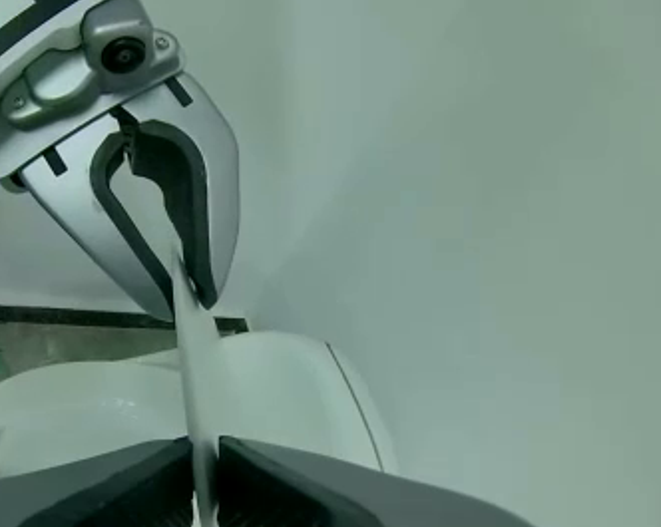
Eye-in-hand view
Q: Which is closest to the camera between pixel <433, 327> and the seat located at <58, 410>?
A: the seat located at <58, 410>
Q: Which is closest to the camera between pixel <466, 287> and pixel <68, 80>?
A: pixel <68, 80>
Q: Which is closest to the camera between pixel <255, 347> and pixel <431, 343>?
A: pixel <255, 347>
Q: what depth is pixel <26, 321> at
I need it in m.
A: 0.550 m
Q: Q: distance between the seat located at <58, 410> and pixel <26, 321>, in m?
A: 0.545 m
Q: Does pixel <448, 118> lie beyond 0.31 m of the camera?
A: yes
